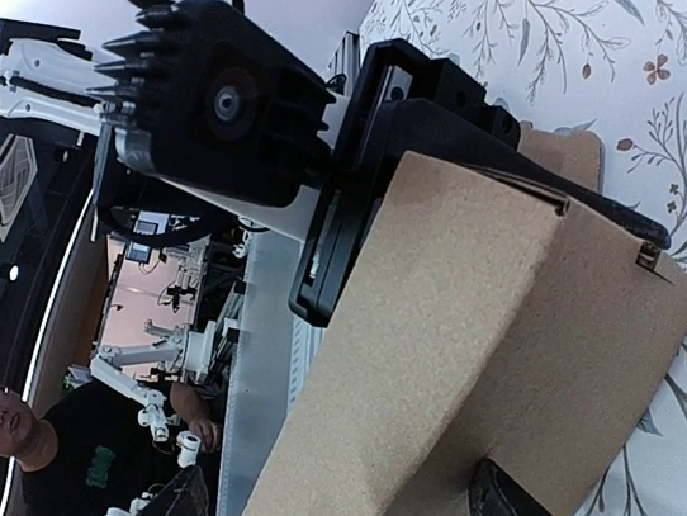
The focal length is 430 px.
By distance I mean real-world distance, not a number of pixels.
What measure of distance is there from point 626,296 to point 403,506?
7.1 cm

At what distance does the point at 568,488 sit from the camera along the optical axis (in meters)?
0.11

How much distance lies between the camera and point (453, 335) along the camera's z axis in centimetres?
8.3

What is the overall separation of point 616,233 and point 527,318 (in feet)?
0.09

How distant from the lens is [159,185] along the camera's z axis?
15.9 cm

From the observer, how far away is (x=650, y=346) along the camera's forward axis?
3.91 inches

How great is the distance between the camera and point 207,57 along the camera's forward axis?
73mm

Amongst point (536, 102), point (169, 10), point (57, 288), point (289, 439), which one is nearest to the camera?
point (169, 10)

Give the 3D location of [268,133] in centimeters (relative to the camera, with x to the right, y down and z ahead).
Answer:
(-1.7, -2.8, 9.3)

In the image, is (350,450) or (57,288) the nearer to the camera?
(350,450)

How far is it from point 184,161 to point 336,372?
0.07m

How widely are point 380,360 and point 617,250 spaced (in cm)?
5.9

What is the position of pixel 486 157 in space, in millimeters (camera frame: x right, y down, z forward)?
(37, -26, 107)

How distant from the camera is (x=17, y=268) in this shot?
11.514 ft

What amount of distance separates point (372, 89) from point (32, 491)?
3.579 ft

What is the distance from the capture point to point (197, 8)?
0.07 meters

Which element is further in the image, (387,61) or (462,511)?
(387,61)

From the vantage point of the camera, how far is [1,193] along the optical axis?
117.64 inches

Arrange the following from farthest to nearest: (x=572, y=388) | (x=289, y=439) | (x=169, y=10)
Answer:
(x=289, y=439)
(x=572, y=388)
(x=169, y=10)

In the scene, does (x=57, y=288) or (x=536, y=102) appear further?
(x=57, y=288)

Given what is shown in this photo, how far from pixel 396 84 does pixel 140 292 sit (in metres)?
3.90

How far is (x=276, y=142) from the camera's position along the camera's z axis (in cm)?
9.6

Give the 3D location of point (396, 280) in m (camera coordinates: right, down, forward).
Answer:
(0.012, 0.005, 0.101)
